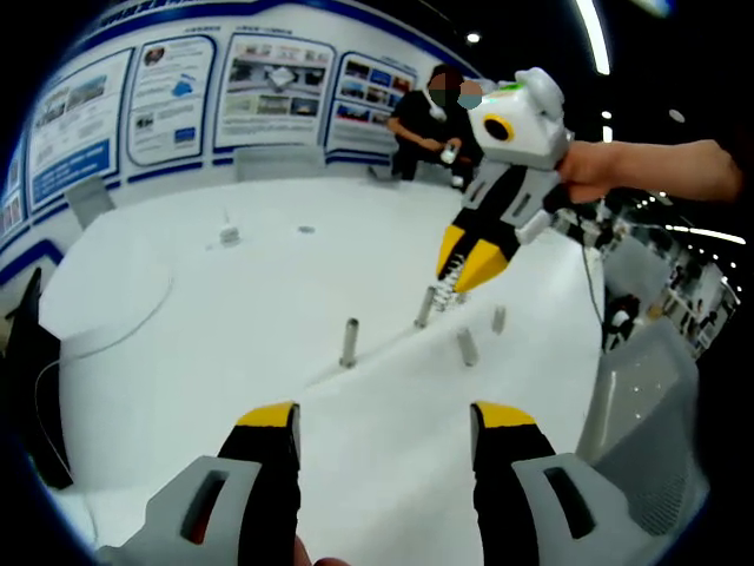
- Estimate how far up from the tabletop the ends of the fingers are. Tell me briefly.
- The tips are 9.5 cm up.
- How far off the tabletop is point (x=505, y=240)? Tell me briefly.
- It's 15.9 cm up.
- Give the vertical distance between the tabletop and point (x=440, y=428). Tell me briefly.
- Its height is 0.0 cm.
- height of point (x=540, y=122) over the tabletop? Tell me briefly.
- Its height is 25.9 cm.
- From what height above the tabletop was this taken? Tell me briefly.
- The camera is at 20.5 cm.
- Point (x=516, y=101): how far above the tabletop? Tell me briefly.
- Its height is 26.7 cm.
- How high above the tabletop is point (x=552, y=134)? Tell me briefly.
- Its height is 25.5 cm.
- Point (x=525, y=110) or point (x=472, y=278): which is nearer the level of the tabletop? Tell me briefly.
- Point (x=472, y=278) is lower.
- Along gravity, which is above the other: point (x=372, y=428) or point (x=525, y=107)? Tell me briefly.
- Point (x=525, y=107) is higher.
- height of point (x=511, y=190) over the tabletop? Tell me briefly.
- Its height is 19.5 cm.
